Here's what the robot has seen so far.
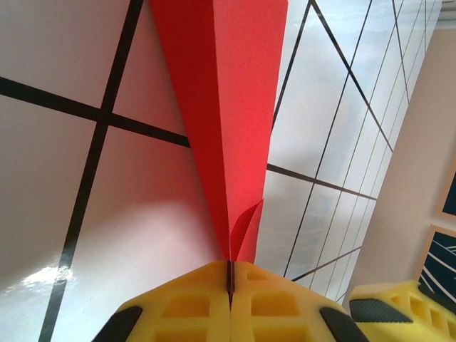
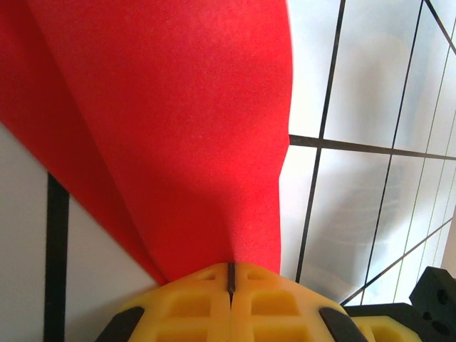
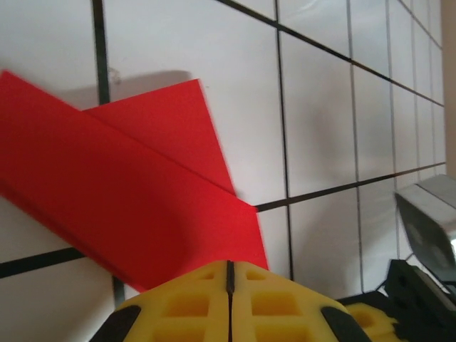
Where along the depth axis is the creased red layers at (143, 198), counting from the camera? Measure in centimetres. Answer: 9.8 cm
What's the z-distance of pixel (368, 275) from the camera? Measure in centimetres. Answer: 24.4 cm
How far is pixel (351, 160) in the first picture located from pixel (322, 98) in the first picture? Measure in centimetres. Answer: 14.1 cm
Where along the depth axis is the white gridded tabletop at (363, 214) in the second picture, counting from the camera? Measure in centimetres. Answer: 17.6 cm
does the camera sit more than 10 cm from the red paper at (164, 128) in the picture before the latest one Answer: no
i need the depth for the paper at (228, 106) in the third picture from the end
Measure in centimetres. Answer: 11.1 cm
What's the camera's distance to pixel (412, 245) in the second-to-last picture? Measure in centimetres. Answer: 29.6 cm
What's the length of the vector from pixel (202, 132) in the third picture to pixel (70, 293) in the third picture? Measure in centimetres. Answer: 7.3 cm
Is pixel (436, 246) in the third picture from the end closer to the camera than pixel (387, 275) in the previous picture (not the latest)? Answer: no
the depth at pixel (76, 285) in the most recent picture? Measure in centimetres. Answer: 8.5 cm
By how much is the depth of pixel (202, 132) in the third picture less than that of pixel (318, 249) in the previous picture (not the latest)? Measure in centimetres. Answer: 2.2 cm
